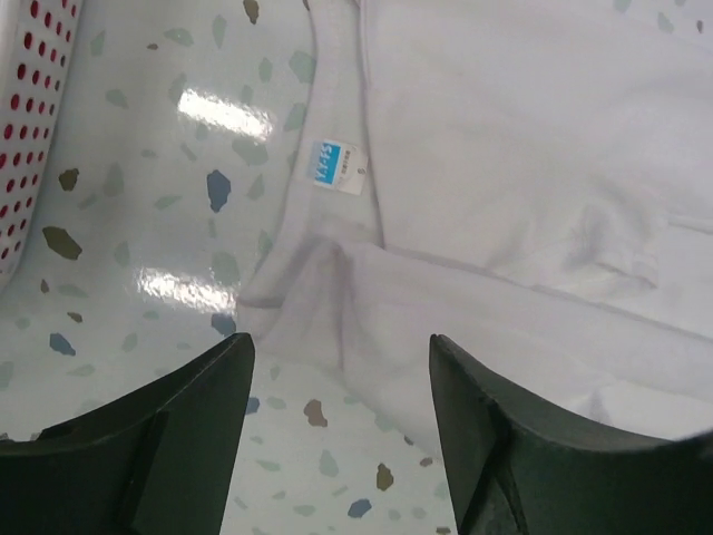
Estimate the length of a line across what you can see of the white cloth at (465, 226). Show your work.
Actual size: about 23.1 cm
Endpoints: (282, 226), (664, 226)
Size in the image = 664 - 282 = 382 px
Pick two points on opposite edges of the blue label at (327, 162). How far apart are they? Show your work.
Actual size: about 2.1 cm
Endpoints: (323, 183), (331, 144)
Size in the image = sqrt((331 - 323)^2 + (183 - 144)^2) = 40 px
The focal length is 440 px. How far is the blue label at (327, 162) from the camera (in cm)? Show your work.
Depth = focal length * actual size / size in the image = 440 * 2.1 / 40 = 23.1 cm
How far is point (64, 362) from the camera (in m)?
0.235
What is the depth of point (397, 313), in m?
0.254
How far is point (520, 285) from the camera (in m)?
0.260
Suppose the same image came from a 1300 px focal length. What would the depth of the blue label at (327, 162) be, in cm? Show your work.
Depth = focal length * actual size / size in the image = 1300 * 2.1 / 40 = 68.2 cm
